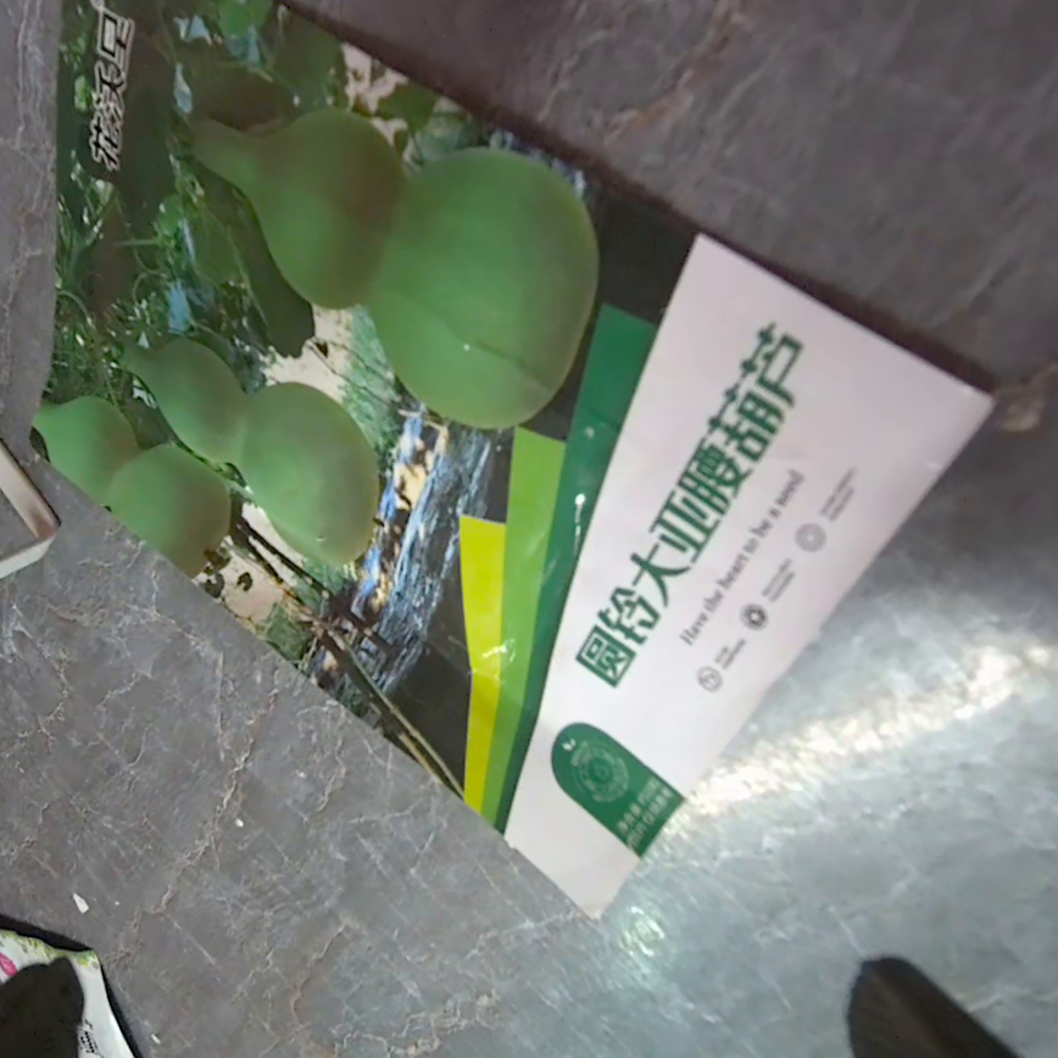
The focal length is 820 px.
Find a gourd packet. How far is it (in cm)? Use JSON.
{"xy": [434, 401], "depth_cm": 15.2}
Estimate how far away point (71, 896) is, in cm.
32.4
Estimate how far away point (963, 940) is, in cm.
14.2
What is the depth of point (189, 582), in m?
0.213
